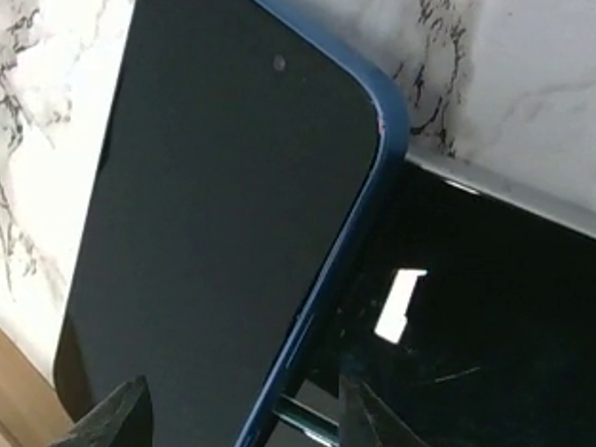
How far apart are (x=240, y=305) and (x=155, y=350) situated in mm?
37

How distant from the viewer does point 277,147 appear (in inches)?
5.72

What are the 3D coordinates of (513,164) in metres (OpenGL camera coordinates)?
(0.041, 0.011, -0.146)

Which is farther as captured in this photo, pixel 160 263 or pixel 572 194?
pixel 160 263

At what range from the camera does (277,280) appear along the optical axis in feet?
0.508

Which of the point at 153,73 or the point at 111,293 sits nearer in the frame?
the point at 153,73

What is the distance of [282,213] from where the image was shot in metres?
0.149

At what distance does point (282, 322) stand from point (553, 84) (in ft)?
0.228

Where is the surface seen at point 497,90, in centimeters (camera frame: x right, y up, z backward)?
(3.7, 2.4, -14.3)

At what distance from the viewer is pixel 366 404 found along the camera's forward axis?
126 mm

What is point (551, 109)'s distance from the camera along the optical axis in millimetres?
140

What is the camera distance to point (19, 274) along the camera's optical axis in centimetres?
22.9

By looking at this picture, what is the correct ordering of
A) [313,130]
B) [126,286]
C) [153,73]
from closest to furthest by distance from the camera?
[313,130] → [153,73] → [126,286]

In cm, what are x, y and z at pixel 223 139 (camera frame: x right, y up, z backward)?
(-1.5, 1.7, -15.4)

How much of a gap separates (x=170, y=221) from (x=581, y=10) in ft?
0.307

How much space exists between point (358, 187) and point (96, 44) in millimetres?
85

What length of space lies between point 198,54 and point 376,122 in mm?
43

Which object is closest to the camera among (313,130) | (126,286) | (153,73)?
(313,130)

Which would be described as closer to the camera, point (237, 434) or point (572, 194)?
point (572, 194)

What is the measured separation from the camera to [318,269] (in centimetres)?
14.7

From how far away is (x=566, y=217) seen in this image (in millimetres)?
137

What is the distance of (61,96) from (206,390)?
0.277 ft

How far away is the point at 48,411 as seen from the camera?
0.234 metres
